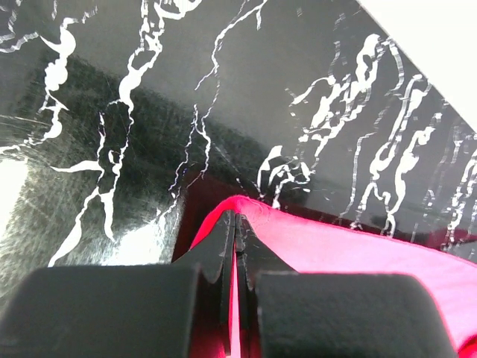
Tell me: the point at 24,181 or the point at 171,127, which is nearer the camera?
The point at 24,181
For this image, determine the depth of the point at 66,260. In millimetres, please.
159 millimeters
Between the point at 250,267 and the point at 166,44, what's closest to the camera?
The point at 250,267
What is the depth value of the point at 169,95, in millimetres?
168 millimeters
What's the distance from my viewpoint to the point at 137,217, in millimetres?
173 millimeters
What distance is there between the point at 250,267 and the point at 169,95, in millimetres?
123 millimeters
